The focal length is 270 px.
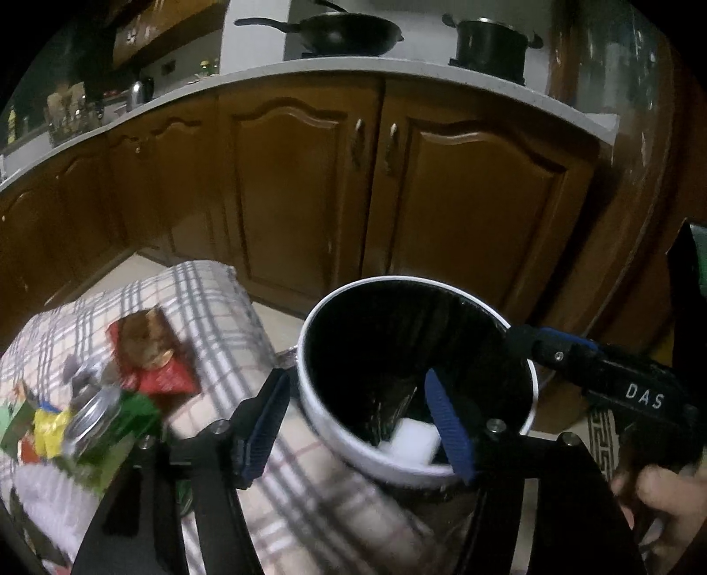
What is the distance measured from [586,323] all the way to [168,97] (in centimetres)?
122.4

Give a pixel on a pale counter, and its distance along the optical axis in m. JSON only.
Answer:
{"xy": [264, 69], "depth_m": 0.418}

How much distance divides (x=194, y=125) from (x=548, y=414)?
1294 millimetres

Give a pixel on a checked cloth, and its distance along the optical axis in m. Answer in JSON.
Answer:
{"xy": [211, 301], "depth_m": 0.237}

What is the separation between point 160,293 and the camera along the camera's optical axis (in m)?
0.245

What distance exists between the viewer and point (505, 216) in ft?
1.409

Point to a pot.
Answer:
(493,43)

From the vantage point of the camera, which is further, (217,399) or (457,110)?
(457,110)

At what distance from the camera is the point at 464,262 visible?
20.46 inches

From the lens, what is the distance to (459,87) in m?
0.336

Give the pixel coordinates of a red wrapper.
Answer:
(153, 358)

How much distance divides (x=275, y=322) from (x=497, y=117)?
81.1 centimetres

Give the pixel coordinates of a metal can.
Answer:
[90, 420]

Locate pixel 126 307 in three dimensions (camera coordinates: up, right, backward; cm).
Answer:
(-1.2, -25.4, -22.7)

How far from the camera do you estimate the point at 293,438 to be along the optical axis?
152 mm

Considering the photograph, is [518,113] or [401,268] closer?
[518,113]

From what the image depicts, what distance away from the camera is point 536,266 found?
0.444 metres

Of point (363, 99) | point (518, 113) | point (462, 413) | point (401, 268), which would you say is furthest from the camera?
point (401, 268)

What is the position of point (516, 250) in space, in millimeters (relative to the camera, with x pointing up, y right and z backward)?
(86, 299, -453)

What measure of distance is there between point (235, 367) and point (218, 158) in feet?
2.108

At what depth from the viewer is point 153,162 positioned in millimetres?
685

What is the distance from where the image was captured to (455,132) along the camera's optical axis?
38.7 centimetres

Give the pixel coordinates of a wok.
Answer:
[348,33]
